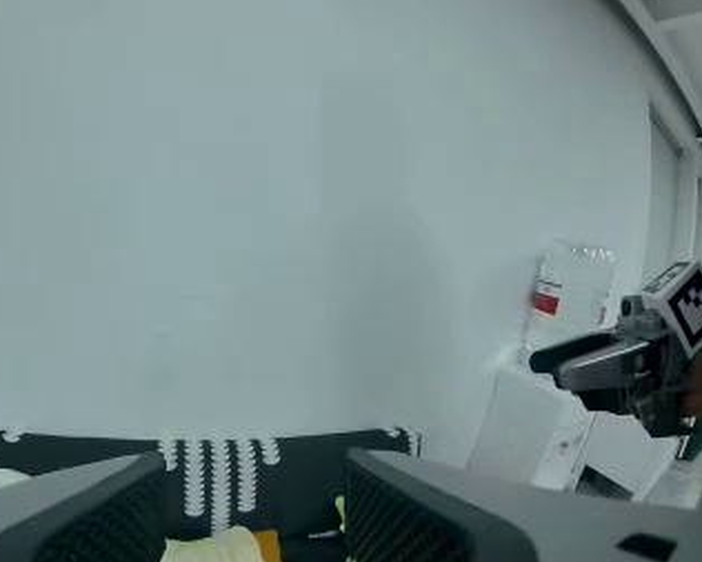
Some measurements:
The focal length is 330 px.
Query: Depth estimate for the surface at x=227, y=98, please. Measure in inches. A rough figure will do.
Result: 27 inches.
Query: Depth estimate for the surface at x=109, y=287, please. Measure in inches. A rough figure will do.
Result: 24 inches.
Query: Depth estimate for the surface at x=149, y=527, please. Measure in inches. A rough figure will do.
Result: 3 inches.
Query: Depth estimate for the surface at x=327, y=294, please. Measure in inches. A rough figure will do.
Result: 34 inches.
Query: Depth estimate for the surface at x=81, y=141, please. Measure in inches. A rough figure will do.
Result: 21 inches.
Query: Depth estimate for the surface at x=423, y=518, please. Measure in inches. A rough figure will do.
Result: 3 inches.
